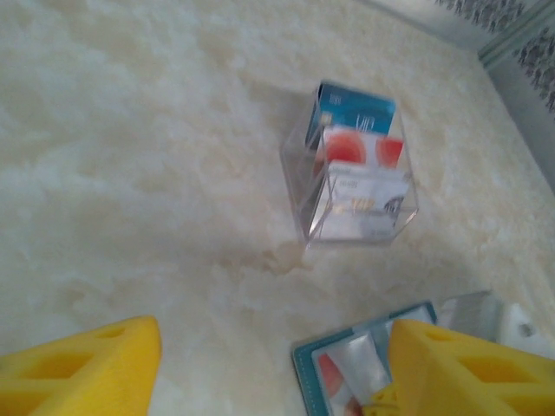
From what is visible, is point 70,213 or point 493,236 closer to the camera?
point 70,213

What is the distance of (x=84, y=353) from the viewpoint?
0.233ft

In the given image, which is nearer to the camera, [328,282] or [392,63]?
[328,282]

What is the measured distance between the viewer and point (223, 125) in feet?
0.975

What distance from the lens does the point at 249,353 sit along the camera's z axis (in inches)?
8.83

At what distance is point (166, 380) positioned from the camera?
0.195 metres

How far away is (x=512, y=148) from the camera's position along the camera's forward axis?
0.597 meters

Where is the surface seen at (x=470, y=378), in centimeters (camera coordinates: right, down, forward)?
(3.6, 3.1, 6.2)

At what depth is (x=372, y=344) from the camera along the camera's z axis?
0.864 feet

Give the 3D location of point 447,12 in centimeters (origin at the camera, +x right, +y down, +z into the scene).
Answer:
(34.1, -38.4, 65.3)

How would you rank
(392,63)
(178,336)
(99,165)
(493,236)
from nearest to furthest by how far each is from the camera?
(178,336), (99,165), (493,236), (392,63)

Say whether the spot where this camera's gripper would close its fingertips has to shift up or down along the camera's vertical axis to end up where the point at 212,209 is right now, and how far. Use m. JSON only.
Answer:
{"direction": "up", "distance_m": 0.035}

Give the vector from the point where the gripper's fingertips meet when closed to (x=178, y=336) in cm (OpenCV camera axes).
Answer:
(-5.8, 4.3, 11.4)

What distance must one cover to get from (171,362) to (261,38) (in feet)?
1.104

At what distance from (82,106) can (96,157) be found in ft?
0.142

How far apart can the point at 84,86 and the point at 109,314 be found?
0.549 feet

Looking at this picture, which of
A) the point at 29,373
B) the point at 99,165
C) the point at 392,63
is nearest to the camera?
the point at 29,373

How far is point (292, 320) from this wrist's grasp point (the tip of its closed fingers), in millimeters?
163

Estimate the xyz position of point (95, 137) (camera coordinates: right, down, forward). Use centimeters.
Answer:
(-12.3, -5.1, 23.7)

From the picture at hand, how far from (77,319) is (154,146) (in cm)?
13.1

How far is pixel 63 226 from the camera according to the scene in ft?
0.666

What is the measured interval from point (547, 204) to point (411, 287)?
1.365 ft

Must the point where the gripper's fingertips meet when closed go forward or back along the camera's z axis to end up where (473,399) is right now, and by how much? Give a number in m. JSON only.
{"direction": "back", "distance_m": 0.037}

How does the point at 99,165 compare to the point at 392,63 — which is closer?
the point at 99,165

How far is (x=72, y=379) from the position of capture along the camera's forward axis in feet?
0.200

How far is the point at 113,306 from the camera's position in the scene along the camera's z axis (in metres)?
0.198

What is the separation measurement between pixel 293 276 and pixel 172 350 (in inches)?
4.12
